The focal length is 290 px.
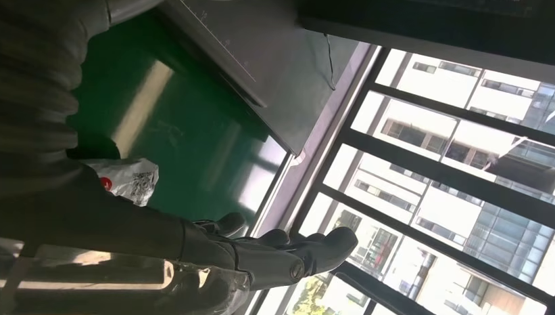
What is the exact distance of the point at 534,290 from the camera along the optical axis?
2.268 meters

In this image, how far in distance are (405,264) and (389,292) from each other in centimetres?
30.0

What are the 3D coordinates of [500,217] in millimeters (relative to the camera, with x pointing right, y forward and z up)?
(1957, 2522, -523)

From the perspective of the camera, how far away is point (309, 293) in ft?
9.459

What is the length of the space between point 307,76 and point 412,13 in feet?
0.811

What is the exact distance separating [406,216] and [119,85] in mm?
2937

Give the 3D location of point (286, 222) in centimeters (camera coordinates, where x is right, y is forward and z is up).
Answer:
(9.1, 280.0, -62.7)

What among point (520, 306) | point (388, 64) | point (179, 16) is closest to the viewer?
point (179, 16)

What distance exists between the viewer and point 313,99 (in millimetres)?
681

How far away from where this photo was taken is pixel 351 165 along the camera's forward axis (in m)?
3.137

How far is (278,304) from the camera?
2.946m

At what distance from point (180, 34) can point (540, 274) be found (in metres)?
3.151

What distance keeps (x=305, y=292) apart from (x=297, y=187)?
1064 millimetres

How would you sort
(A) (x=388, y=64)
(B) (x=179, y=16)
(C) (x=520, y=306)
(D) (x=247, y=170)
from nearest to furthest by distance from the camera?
(B) (x=179, y=16) → (D) (x=247, y=170) → (C) (x=520, y=306) → (A) (x=388, y=64)

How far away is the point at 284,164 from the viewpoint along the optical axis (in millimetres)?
751

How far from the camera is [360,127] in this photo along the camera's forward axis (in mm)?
3236

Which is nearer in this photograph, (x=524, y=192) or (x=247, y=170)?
(x=247, y=170)

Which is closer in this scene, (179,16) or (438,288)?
(179,16)

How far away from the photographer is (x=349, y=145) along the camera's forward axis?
3188 mm

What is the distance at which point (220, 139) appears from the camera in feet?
1.655

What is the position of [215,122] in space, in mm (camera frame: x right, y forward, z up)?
(-101, 475, 57)

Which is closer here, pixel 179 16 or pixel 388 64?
pixel 179 16

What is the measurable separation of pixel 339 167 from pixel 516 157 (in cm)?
160.1
